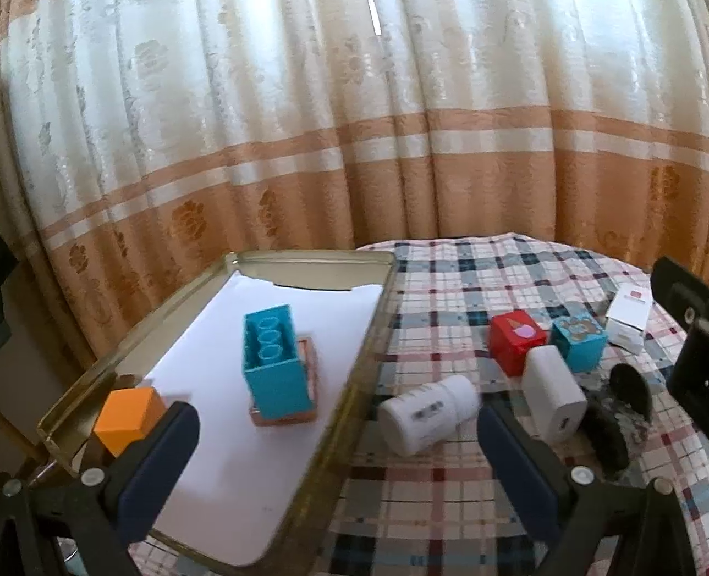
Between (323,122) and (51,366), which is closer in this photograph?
(323,122)

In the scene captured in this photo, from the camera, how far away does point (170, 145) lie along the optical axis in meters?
0.51

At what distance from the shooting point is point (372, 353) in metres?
0.21

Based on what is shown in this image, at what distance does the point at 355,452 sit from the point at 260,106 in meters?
0.54

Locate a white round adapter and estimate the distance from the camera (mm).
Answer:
[430, 413], 171 mm

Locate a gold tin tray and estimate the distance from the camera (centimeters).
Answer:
(356, 368), 18.2 centimeters

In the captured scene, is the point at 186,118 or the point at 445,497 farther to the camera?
the point at 186,118

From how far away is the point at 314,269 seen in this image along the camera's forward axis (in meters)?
0.35

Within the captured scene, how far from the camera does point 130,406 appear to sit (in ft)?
0.55

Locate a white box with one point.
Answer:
(633, 311)

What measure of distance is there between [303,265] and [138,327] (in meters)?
0.18

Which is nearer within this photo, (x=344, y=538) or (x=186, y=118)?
(x=344, y=538)

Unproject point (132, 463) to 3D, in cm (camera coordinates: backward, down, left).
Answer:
(-6.2, 4.3, 5.5)

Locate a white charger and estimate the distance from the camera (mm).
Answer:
(552, 400), 158 mm

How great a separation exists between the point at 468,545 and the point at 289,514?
95 millimetres

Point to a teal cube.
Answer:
[576, 342]

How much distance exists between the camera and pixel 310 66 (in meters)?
0.41

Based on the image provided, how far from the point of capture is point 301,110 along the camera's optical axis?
46.9 centimetres

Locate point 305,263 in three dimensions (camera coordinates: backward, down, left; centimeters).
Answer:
(-35.3, -2.6, 5.2)

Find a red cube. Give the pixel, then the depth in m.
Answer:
[516,342], 0.214 m

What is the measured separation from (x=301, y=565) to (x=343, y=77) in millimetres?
537

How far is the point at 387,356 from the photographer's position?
269 millimetres

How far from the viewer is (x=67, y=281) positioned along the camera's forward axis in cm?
65.7
